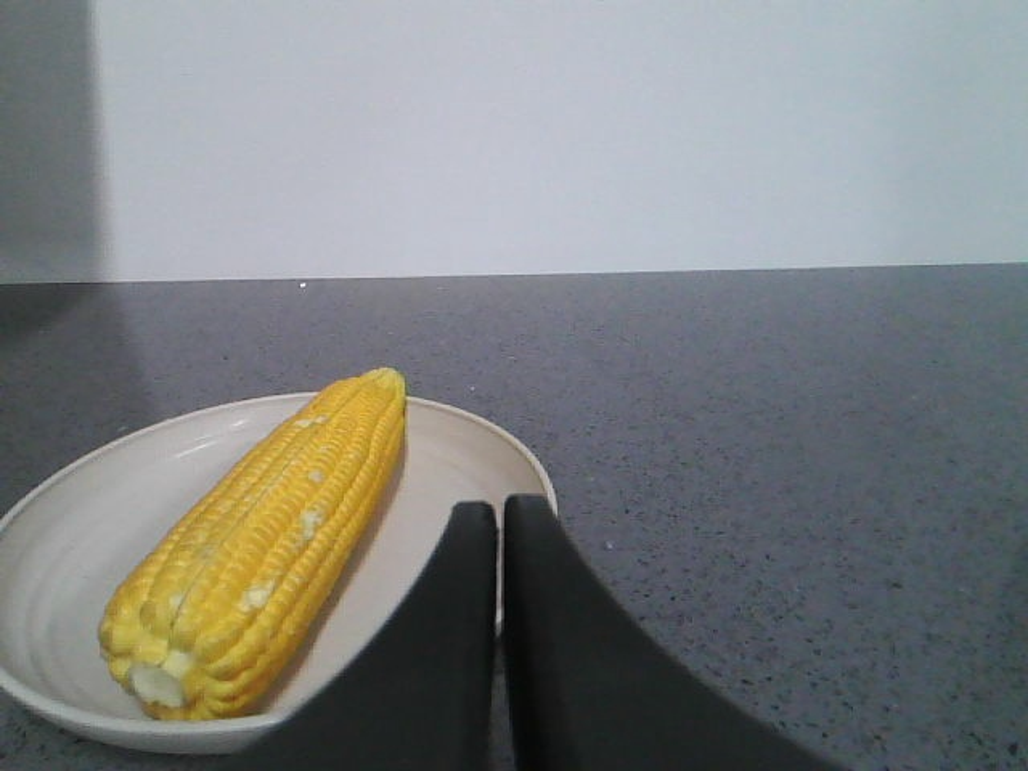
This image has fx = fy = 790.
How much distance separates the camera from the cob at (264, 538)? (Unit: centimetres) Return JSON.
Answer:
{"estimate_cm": 24.5}
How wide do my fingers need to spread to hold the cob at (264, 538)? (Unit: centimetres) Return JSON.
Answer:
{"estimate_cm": 5.5}
